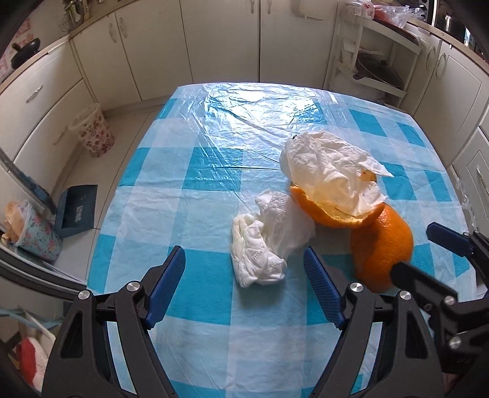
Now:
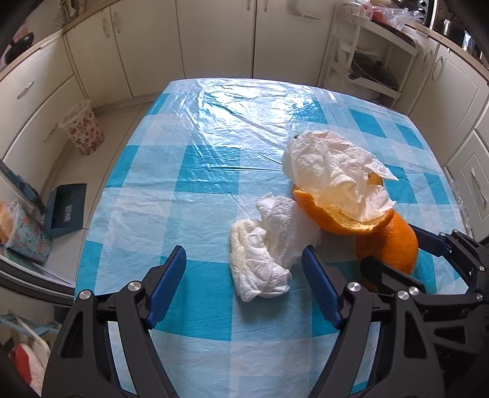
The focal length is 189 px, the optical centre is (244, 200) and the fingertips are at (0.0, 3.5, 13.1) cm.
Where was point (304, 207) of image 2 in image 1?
[298, 201]
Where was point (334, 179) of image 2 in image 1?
[327, 176]
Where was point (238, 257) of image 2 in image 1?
[238, 247]
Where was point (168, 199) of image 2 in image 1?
[176, 196]
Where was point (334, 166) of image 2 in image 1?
[326, 163]
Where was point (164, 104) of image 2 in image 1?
[172, 108]
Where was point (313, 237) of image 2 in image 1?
[307, 229]
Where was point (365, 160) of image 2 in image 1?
[358, 158]
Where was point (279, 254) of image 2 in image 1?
[275, 244]
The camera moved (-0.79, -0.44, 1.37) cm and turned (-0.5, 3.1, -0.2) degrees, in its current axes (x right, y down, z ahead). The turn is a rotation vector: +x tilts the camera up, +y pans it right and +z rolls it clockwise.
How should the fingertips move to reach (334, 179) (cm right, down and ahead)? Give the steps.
In image 1: (327, 176)
Lens distortion: small
Corrected for the turn = (327, 176) rotated by (0.5, -3.1, 0.2) degrees = (315, 175)
Shift in x = 315 - 334 = -19 px
Pixels from centre = 315 - 244 = 71 px
Depth = (focal length * move right - pixels from centre * move ahead) / shift = (189 * (-0.79) - 71 * 1.37) / (-19) = (-149.31 - 97.27) / (-19) = -246.58 / (-19) = 13.0 cm
Right of the camera ≈ 6.8 cm
Down from the camera ≈ -1.5 cm
Offset = (right, down, depth) - fingertips = (6.8, -1.5, 13.0) - (0.0, 3.5, 13.1) = (6.8, -5.0, -0.1) cm
Would closing now pinch that exact spot? no
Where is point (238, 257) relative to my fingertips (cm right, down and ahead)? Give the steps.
In image 1: (238, 247)
Lens distortion: small
Corrected for the turn = (238, 247) rotated by (0.5, -3.1, 0.2) degrees = (228, 245)
Shift in y = 245 - 257 = -12 px
Pixels from centre = 245 - 200 = 45 px
Depth = (focal length * move down - pixels from centre * move ahead) / shift = (189 * (-0.44) - 45 * 1.37) / (-12) = (-83.16 - 61.65) / (-12) = -144.81 / (-12) = 12.1 cm
Right of the camera ≈ -0.4 cm
Down from the camera ≈ 3.8 cm
Offset = (right, down, depth) - fingertips = (-0.4, 3.8, 12.1) - (0.0, 3.5, 13.1) = (-0.4, 0.3, -1.0) cm
Would closing now pinch that exact spot? yes
